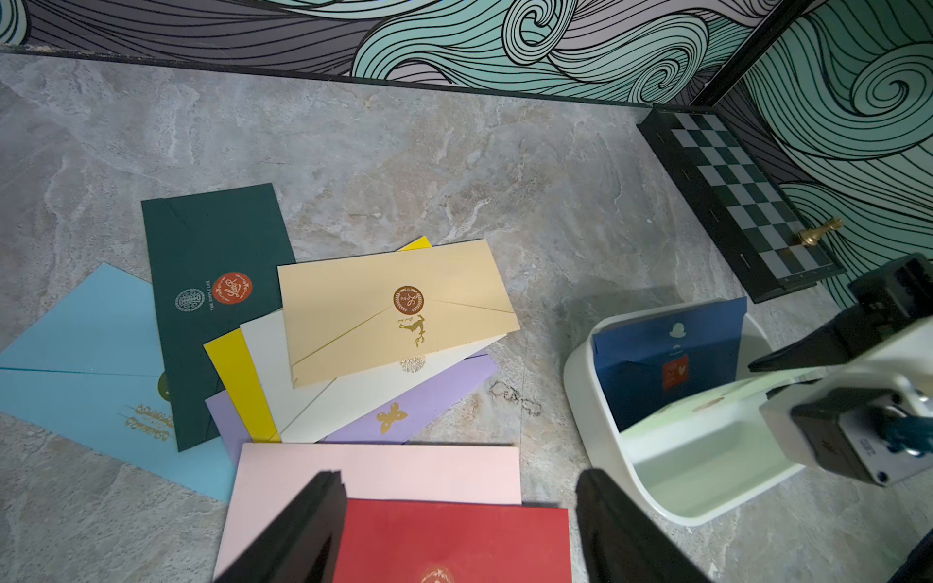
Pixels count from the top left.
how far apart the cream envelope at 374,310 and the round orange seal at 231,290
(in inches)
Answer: 4.9
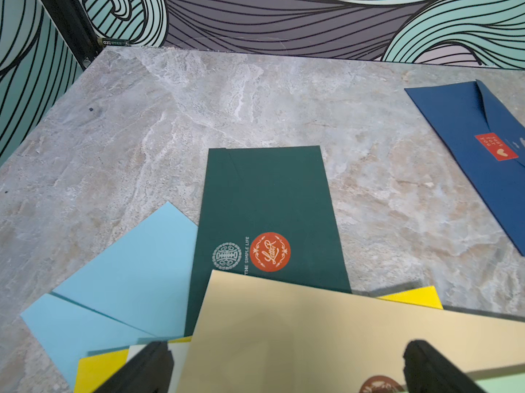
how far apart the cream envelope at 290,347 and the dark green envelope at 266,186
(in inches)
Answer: 4.8
